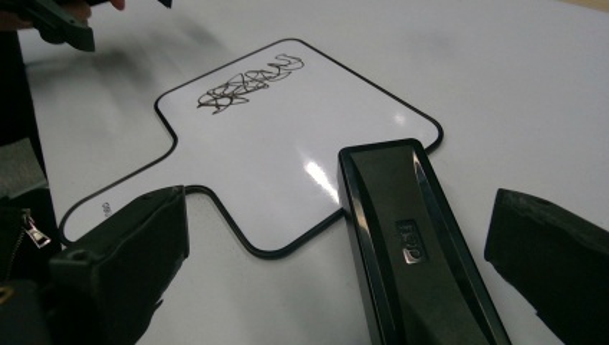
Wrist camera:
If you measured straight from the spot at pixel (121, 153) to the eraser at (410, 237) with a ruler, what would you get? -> 23.0 cm.
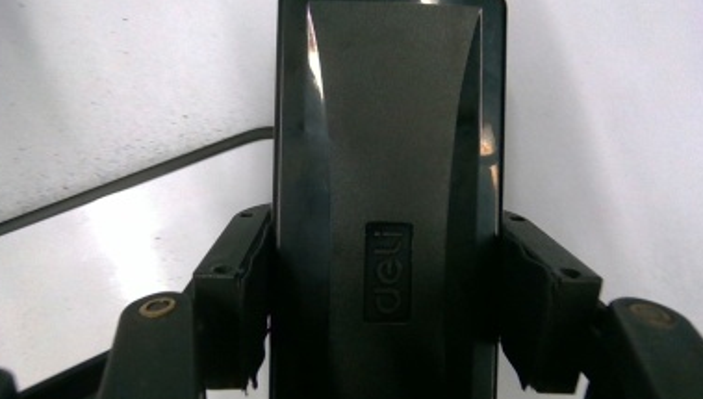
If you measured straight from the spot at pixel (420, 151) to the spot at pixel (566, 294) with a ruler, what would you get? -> 3.4 cm.
